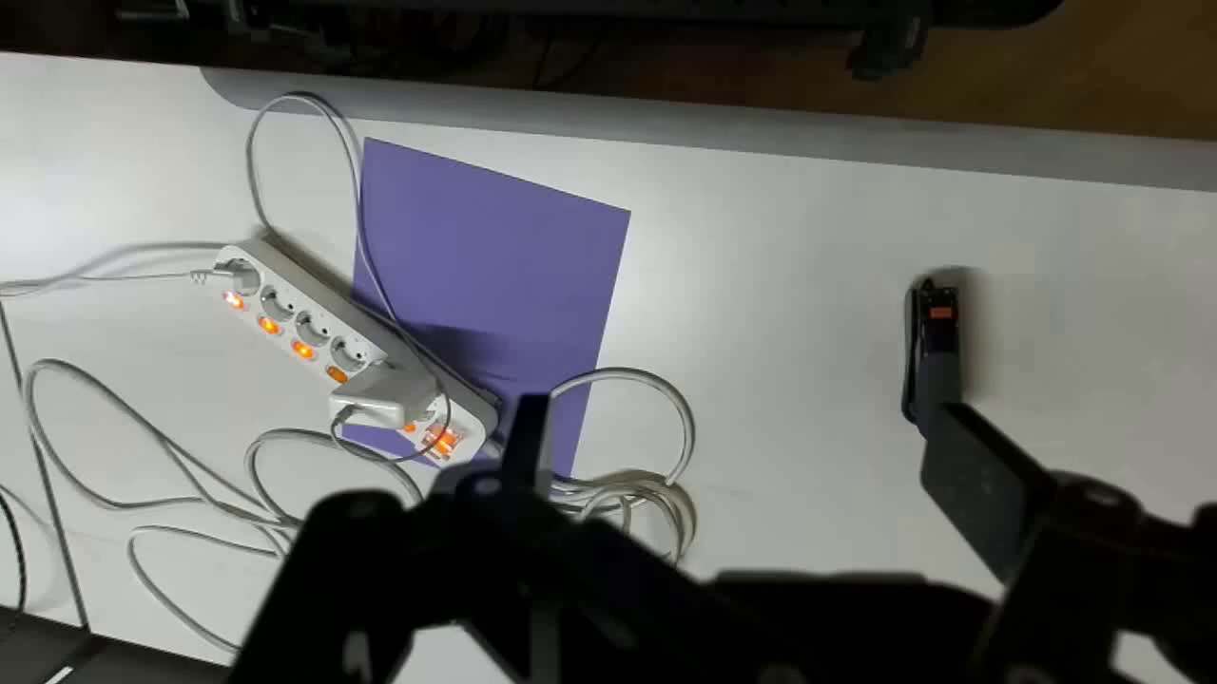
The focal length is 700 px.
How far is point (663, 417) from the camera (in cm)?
67.9
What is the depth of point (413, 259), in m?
0.676
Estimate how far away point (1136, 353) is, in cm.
56.7
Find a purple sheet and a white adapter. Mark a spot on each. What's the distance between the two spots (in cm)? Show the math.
Purple sheet: at (496, 248), depth: about 65.4 cm
White adapter: at (386, 378), depth: about 64.9 cm
Difference across the image: about 15.9 cm
Depth difference = 65.4 - 64.9 = 0.5 cm
Straight-line distance = sqrt(difference across the image^2 + depth difference^2) = sqrt(15.9^2 + 0.5^2) = 15.9 cm
